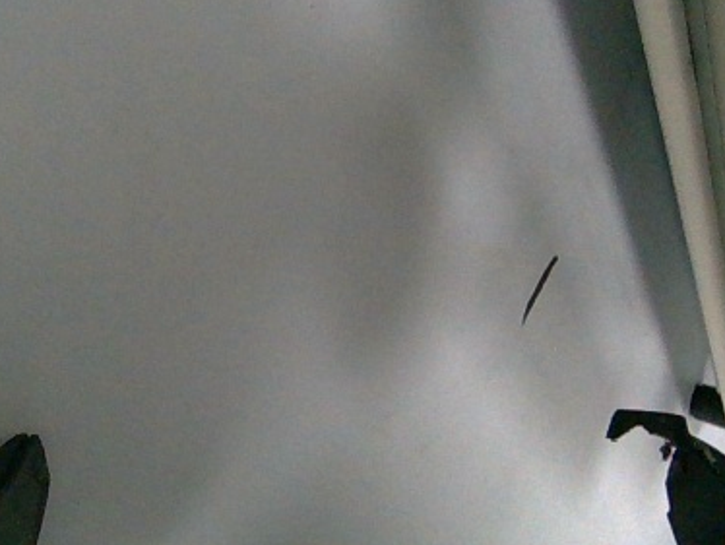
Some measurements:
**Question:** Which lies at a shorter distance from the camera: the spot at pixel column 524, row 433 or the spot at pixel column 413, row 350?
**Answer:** The spot at pixel column 413, row 350

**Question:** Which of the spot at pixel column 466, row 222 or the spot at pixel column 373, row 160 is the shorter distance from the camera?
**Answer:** The spot at pixel column 373, row 160

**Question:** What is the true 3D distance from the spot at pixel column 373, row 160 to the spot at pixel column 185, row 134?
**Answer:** 4.1 centimeters

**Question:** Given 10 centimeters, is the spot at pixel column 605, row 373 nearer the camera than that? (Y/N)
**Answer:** N

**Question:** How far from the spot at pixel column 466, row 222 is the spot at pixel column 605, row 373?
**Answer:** 10.9 centimeters

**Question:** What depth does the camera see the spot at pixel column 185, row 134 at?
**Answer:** 10.0 centimeters

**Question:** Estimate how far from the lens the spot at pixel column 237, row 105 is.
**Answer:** 10.6 centimeters

